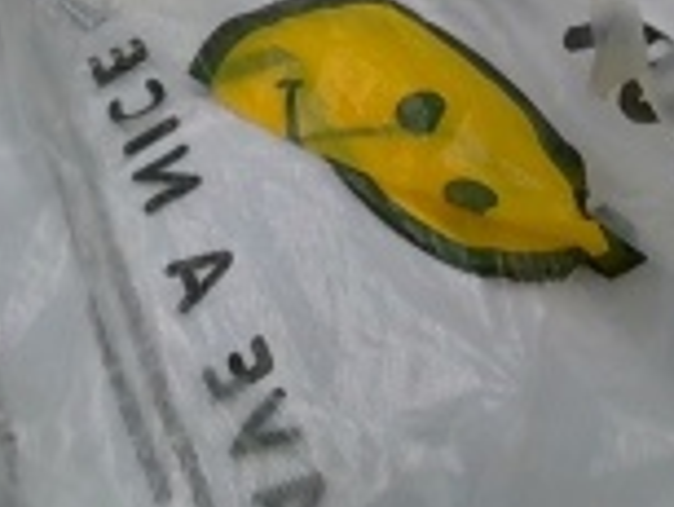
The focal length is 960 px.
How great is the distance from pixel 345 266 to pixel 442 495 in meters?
0.050

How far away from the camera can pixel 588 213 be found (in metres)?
0.202

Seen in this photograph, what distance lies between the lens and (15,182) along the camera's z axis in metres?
0.210

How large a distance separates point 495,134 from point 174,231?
7.5 cm

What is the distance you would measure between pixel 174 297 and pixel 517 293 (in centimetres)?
7.0

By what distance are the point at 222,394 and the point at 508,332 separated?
0.058m

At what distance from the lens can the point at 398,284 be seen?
0.200 m

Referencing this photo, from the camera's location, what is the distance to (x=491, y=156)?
0.213m

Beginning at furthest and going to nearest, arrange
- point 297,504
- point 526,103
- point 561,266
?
point 526,103, point 561,266, point 297,504

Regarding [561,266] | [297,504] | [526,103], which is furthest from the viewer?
[526,103]

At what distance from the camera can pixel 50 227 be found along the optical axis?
20.5 centimetres

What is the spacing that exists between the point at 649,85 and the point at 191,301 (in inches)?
3.99

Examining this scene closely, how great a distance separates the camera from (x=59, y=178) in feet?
0.691

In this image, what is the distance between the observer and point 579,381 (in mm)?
189

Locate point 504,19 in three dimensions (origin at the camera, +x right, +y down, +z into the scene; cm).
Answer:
(4.2, -5.9, 23.8)

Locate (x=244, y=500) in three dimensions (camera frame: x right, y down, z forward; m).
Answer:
(-0.017, 0.044, 0.177)

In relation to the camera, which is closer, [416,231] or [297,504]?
[297,504]

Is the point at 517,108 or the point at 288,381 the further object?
the point at 517,108

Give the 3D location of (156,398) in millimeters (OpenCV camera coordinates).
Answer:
(-34, 27, 186)

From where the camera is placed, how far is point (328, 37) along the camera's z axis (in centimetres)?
23.1

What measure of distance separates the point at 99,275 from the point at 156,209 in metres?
0.020

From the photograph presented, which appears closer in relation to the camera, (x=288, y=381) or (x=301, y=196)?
(x=288, y=381)

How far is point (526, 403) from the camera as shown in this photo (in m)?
0.187
